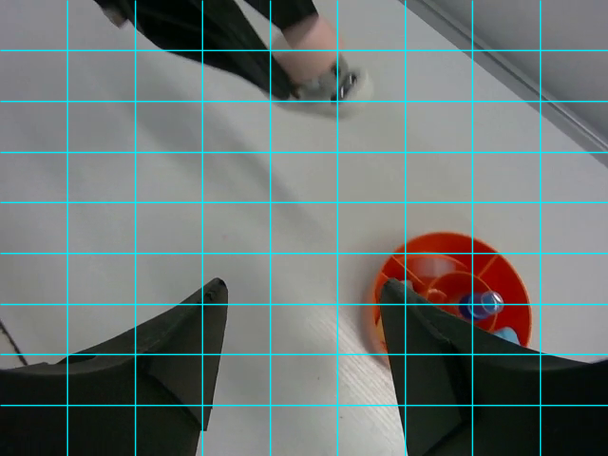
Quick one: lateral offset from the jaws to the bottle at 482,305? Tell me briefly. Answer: Approximately 13.8 centimeters to the right.
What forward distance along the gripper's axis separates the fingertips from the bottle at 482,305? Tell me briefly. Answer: 6.7 centimeters in the pointing direction.
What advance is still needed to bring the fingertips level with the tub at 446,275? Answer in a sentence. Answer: I'd say 10.8 centimeters.
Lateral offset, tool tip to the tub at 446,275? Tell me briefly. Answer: 12.6 centimeters to the right, approximately.
